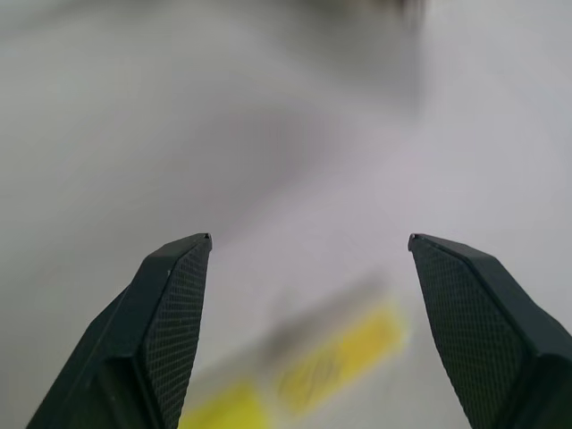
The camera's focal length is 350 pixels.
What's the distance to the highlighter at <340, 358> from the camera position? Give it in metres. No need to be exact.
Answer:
0.16 m
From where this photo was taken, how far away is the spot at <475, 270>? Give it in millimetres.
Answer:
72 mm
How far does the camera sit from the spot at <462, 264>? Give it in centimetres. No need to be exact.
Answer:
7 cm
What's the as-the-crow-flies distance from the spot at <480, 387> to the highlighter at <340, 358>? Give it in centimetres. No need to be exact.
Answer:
9 cm
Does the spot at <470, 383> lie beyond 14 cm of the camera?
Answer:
No
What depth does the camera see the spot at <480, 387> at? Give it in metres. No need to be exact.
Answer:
0.07 m
